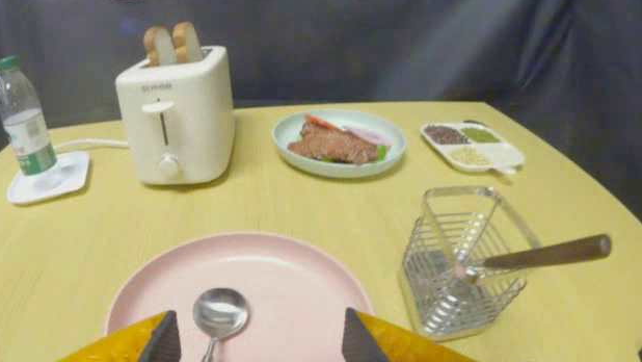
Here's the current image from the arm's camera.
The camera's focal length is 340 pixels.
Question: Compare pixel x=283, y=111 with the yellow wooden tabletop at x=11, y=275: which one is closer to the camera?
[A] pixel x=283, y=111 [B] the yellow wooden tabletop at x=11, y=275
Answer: B

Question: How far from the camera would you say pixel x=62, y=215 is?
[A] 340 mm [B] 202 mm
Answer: A

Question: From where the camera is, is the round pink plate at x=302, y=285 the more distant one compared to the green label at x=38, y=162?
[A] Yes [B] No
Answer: B

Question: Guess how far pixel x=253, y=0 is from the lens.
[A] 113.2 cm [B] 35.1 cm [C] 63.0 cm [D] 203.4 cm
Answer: C

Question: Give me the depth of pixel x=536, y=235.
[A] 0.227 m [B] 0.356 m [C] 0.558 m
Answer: B

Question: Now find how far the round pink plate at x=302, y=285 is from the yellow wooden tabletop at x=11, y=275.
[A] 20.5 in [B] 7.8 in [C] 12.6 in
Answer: C

